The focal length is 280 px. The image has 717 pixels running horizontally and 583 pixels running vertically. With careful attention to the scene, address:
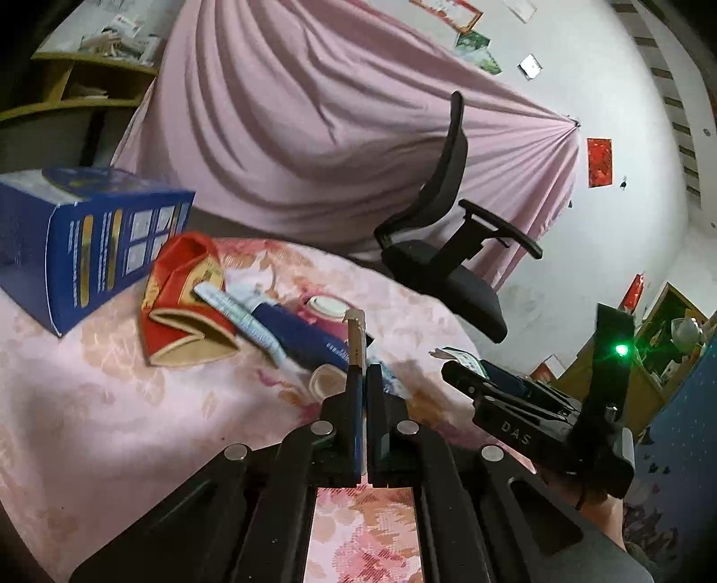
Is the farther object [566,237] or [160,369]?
[566,237]

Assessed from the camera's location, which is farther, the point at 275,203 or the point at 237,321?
the point at 275,203

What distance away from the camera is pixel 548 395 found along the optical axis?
18.2 cm

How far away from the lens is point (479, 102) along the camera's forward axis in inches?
32.93

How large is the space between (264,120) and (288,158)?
0.175 meters

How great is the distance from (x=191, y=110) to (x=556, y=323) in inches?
98.61

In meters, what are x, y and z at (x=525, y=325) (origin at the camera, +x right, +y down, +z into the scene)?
(1.147, 0.160, 1.648)

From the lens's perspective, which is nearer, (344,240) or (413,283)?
(413,283)

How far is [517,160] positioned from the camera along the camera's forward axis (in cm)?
99.9

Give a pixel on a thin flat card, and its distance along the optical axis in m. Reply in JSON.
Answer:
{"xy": [357, 341], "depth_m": 0.119}

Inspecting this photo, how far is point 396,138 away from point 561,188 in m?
0.845

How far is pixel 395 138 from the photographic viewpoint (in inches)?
35.08

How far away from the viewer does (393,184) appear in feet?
3.220

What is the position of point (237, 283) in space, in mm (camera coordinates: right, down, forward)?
(-108, -17, 228)

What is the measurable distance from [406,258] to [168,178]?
90.0 cm

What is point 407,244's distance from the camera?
86.9 cm

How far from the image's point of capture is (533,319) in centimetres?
163.4

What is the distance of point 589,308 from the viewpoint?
5.615 ft
